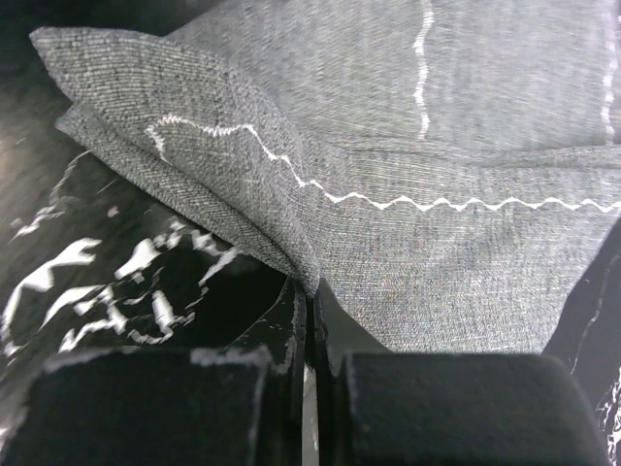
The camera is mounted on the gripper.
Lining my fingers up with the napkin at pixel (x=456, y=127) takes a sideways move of 0.072 meters right.
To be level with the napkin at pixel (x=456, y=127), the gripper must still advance 0.079 meters.
